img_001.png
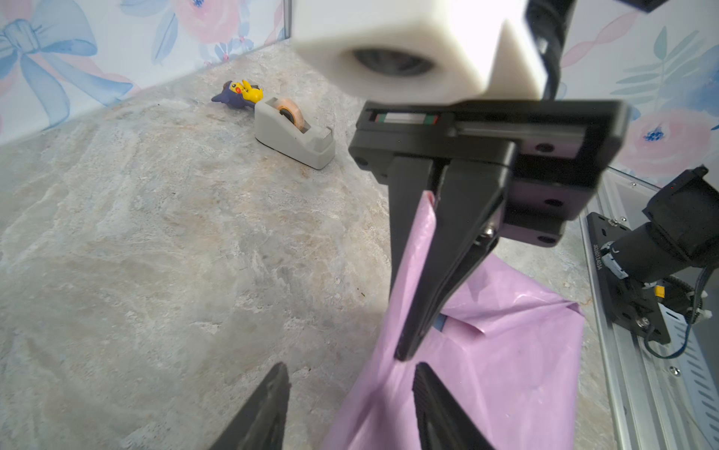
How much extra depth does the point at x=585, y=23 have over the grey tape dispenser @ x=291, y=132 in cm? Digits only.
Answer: 10.0
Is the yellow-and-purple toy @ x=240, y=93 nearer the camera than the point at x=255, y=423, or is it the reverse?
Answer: point at x=255, y=423
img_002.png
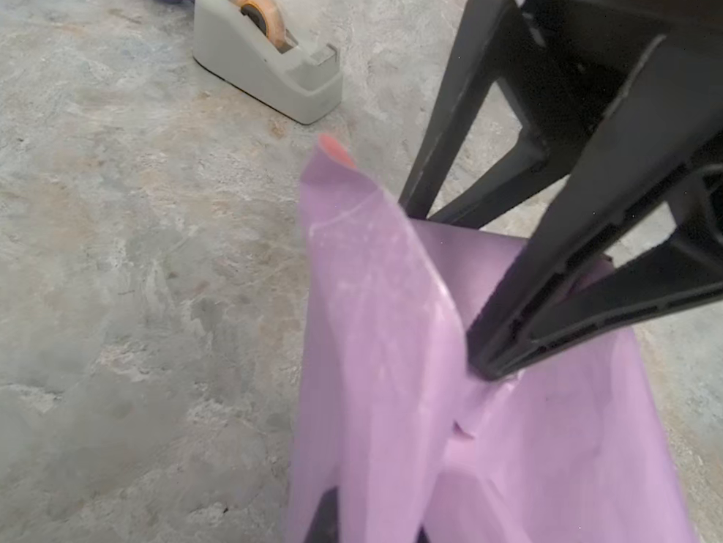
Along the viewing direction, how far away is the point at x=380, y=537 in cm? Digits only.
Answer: 7.7
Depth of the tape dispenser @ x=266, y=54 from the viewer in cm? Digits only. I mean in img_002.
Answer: 35.2
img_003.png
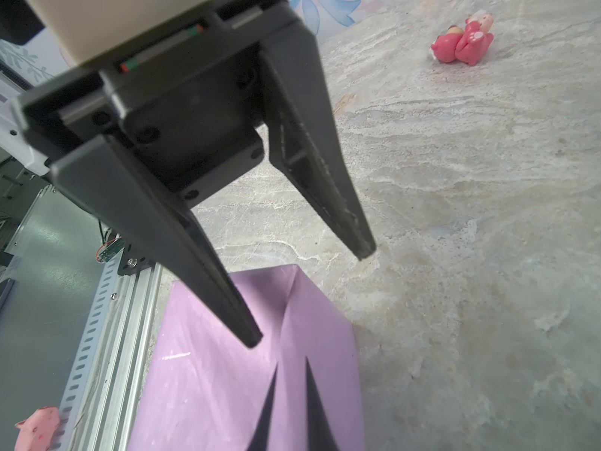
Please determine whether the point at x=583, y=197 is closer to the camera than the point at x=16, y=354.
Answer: Yes.
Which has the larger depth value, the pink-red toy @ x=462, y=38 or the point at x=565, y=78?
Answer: pink-red toy @ x=462, y=38
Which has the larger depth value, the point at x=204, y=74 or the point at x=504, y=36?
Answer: point at x=504, y=36
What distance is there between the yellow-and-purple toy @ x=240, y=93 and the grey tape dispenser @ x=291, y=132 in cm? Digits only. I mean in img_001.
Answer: 12.5
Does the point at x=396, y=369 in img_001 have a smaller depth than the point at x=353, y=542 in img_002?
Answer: No.
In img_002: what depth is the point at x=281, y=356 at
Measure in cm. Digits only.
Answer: 26.2
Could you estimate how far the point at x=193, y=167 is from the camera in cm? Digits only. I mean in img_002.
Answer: 32.4
